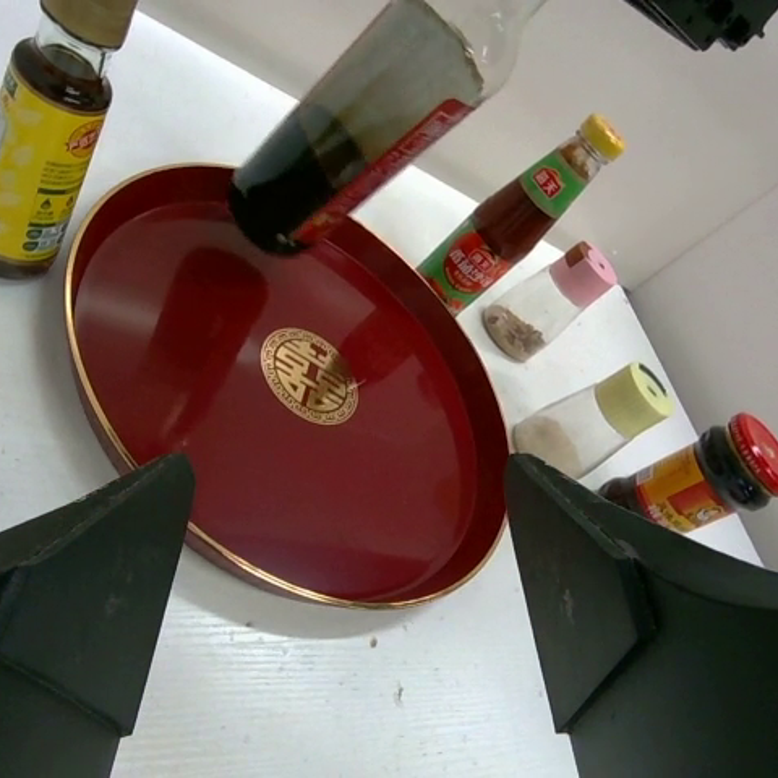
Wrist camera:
Can you tell me the distance from the gripper's fingers to the round red tray at (394, 487)? (in metres) Leave out the unit.
Answer:
0.241
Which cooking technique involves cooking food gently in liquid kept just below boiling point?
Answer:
Simmering
is the gripper right of the yellow-capped red sauce bottle at (516, 219)
True or false?
Answer:
False
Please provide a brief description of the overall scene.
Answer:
A round, dark red tray with a gold rim and a gold central emblem rests on a white surface. Several bottles, two shakers and a jar stand around it near pale walls. Two dark gripper fingers extend into the view from the lower corners.
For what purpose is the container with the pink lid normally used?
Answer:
It is normally used to store and dispense seasoning.
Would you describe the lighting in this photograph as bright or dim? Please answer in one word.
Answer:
Bright
Lateral offset, tool tip to the pale-yellow-lidded shaker at (597, 420)? (in metres) Leave out the unit. Count right as positive.
Answer:
0.172
